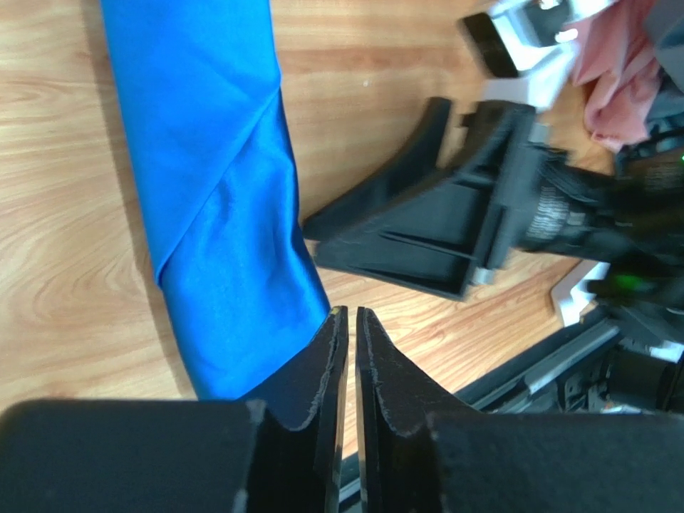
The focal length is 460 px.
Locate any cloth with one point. (213, 192)
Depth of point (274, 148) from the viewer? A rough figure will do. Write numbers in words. Twenty-five centimetres
